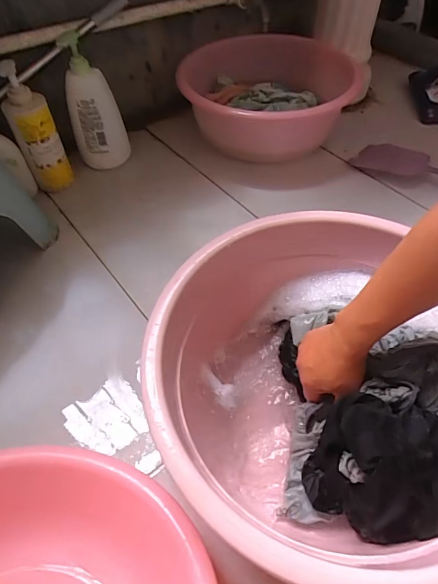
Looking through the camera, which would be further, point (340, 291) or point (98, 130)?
point (98, 130)

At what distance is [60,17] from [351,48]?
2.084 ft

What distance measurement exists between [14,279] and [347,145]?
0.754 meters

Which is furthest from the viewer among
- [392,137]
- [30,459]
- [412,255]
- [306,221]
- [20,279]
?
[392,137]

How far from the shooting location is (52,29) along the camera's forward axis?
2.360 feet

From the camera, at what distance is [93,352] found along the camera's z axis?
62.5cm

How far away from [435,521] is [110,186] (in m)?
0.761

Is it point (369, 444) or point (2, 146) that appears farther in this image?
point (2, 146)

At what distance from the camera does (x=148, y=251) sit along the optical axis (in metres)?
0.742

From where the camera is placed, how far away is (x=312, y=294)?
557 mm

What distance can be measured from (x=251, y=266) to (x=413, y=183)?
0.484 m

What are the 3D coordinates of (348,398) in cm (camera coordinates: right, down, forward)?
(13.8, 11.3, 42.2)

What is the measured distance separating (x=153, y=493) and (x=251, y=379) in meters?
0.200

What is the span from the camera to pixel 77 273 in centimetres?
70.1

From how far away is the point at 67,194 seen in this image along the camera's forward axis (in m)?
0.815

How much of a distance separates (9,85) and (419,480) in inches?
32.85

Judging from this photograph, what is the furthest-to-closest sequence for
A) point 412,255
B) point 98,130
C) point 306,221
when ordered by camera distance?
point 98,130 > point 306,221 > point 412,255

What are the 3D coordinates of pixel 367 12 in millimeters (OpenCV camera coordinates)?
(337, -634, 900)

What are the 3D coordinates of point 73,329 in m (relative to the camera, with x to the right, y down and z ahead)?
(-0.234, 0.060, 0.636)

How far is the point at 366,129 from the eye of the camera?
937 mm

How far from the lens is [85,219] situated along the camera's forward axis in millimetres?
774

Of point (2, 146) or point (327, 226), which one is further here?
point (2, 146)

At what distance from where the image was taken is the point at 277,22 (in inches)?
39.51
